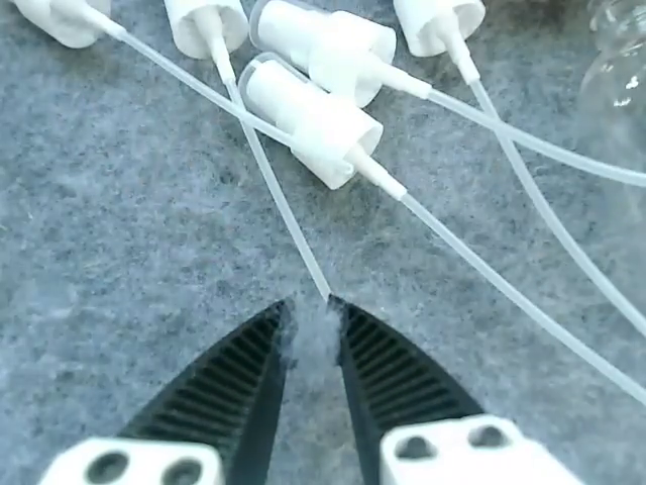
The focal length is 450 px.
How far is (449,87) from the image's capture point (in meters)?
0.142

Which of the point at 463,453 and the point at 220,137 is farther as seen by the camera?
the point at 220,137

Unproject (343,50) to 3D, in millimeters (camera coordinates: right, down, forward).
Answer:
(6, -53, 126)

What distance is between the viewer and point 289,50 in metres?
0.135

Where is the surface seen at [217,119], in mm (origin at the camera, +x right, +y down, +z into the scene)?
(-33, -39, 145)

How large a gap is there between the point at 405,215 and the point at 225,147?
60 mm

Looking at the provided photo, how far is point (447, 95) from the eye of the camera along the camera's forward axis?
14.1cm

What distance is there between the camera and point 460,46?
0.432 feet

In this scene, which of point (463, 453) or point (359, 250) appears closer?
point (463, 453)

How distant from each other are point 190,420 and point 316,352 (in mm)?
52

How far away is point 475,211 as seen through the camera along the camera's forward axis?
0.447ft

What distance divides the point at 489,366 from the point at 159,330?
0.317 feet

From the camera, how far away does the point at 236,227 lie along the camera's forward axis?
0.458ft

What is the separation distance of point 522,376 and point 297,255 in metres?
0.073

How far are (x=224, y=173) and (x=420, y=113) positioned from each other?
6.3 centimetres

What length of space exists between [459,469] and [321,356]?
2.56 inches

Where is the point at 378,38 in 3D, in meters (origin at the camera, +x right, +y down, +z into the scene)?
(0.015, -0.056, 0.127)

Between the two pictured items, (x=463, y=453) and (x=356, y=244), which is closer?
(x=463, y=453)

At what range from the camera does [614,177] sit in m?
0.135

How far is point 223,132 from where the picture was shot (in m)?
0.144

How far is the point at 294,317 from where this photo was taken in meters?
0.132
